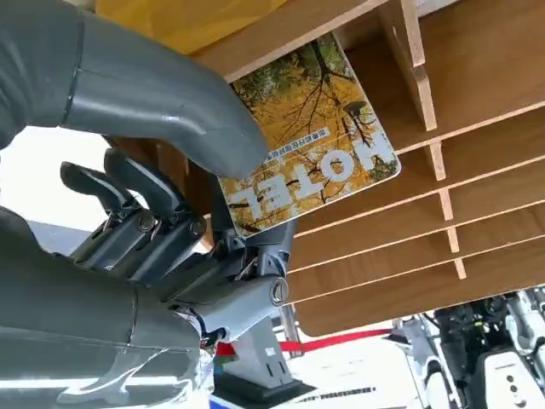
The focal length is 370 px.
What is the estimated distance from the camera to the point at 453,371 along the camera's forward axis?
1.852 metres

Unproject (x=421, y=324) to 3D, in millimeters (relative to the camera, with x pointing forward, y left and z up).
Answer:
(1910, -761, -613)

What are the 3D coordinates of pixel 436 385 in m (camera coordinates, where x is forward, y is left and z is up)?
(1.787, -0.784, -0.870)

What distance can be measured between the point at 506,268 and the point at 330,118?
0.524ft

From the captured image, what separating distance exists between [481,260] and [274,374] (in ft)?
4.228

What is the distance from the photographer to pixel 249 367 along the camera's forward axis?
1338 millimetres

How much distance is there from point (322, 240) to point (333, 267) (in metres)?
0.030

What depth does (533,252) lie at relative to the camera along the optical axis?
21.1 centimetres

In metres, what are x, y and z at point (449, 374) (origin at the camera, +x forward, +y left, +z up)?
(1.819, -0.859, -0.830)

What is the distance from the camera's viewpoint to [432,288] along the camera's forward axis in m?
0.226

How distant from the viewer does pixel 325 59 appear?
0.420 feet

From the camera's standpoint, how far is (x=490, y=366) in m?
1.743

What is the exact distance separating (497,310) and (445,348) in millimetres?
334

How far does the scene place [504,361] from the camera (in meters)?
1.751

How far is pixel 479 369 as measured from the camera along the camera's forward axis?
1.763 m

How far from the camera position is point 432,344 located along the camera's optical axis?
1.879 m
